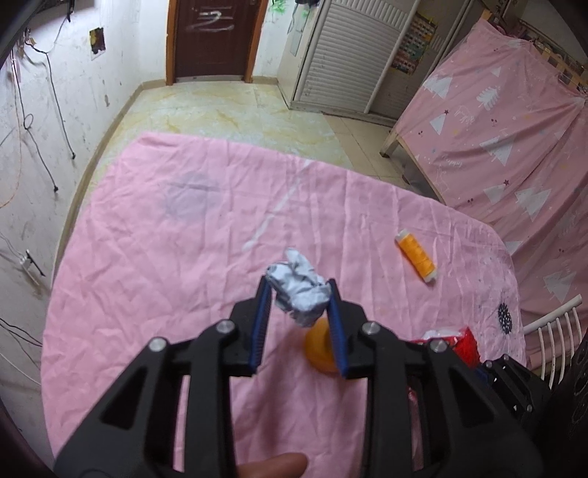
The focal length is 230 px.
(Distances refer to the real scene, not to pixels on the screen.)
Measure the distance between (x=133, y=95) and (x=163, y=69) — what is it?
16.14 inches

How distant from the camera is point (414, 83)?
1.701m

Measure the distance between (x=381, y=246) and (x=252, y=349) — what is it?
0.163 metres

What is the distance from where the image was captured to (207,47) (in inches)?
58.78

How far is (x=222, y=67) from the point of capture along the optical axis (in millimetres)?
1736

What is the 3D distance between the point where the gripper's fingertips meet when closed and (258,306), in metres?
0.042

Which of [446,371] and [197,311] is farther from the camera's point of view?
[197,311]

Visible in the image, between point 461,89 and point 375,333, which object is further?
point 461,89

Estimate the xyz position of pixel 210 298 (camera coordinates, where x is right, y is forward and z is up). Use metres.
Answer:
(-0.059, 0.140, -0.044)

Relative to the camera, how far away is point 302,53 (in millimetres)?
1347

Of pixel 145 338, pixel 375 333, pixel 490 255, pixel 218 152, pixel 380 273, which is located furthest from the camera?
pixel 490 255

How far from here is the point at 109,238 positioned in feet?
0.447

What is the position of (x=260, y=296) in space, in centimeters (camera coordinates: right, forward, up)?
(-1.7, 9.7, -2.9)

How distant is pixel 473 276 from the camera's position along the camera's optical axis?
21.7 cm

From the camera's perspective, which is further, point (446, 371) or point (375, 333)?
point (375, 333)

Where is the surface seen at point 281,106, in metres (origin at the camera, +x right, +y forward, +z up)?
(-0.142, 1.768, 1.100)

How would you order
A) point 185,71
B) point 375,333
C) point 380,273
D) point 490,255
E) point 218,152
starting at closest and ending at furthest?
point 375,333 < point 380,273 < point 218,152 < point 490,255 < point 185,71

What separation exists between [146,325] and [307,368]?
0.364ft

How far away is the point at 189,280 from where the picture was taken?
0.465 feet

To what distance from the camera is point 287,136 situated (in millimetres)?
1526

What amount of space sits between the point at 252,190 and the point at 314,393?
169mm

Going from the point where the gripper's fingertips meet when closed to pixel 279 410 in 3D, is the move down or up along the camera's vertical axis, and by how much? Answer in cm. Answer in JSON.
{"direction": "down", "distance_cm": 7.8}

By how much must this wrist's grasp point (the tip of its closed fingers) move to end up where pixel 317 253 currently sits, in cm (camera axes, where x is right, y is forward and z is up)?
(1.6, 4.9, 1.8)

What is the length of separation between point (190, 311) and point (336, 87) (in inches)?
80.13

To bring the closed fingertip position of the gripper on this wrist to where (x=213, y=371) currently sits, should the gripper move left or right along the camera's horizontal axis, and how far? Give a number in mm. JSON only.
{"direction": "left", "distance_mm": 25}

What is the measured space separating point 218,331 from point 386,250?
6.71 inches

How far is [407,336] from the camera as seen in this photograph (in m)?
0.159
